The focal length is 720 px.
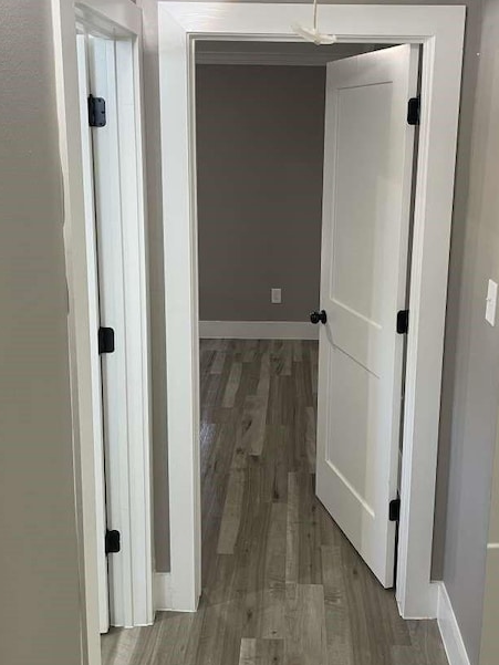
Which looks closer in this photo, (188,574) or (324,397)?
(188,574)

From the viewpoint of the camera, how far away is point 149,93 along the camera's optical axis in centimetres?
230

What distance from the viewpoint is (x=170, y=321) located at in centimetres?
248

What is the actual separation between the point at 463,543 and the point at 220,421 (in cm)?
226

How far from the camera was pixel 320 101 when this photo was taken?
5.54 m

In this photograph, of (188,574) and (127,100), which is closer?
(127,100)

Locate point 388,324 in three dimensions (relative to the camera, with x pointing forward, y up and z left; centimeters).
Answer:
(266, 3, -52)

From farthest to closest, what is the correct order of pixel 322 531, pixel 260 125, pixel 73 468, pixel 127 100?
pixel 260 125
pixel 322 531
pixel 127 100
pixel 73 468

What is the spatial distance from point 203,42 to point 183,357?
9.90 ft

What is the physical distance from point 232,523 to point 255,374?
196cm

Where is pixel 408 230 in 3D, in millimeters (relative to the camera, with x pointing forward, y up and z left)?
(2515, 360, -564)

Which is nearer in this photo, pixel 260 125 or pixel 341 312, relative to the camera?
pixel 341 312

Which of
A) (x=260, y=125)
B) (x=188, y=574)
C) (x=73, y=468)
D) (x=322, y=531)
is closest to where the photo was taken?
(x=73, y=468)

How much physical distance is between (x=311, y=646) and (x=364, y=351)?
3.62 ft

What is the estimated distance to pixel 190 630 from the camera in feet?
8.76

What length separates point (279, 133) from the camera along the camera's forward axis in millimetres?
5599

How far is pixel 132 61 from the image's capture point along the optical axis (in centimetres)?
218

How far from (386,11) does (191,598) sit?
2156 mm

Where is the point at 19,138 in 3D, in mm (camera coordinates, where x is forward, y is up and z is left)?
(1336, 357, 423)

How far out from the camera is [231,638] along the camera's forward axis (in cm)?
263

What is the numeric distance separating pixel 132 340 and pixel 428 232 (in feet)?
3.44

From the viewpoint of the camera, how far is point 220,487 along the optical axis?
3684 millimetres

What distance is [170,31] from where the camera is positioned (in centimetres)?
223
